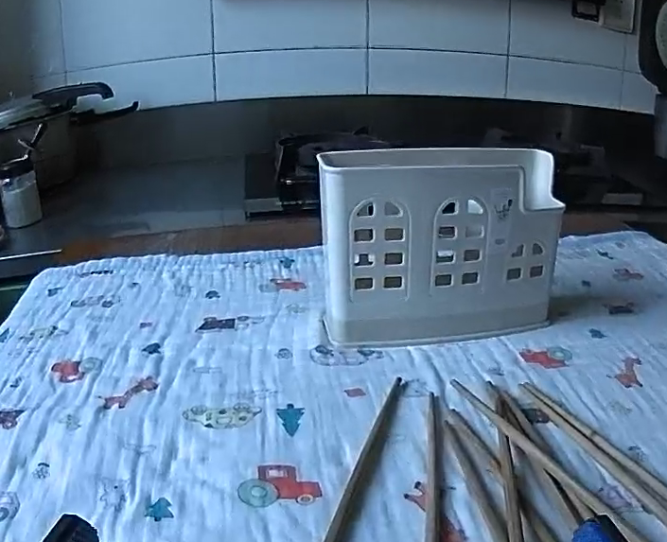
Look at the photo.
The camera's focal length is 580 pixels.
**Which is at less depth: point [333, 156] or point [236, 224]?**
Point [333, 156]

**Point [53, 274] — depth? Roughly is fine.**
0.61 m

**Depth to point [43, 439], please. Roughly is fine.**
0.34 m

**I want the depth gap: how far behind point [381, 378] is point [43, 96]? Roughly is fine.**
0.56 m

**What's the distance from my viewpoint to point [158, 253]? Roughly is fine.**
0.67 m

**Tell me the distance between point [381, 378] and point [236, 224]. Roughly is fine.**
0.41 m

